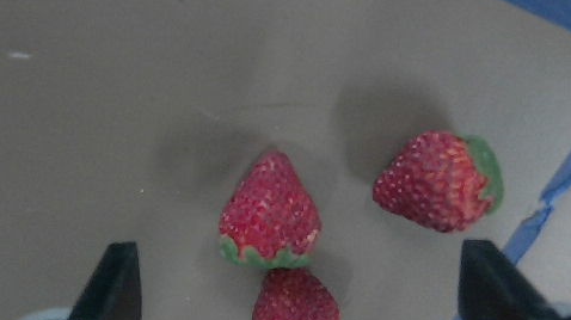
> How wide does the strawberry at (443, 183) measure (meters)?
Close to 0.034 meters.
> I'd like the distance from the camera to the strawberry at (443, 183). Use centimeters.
About 16.6 centimeters.
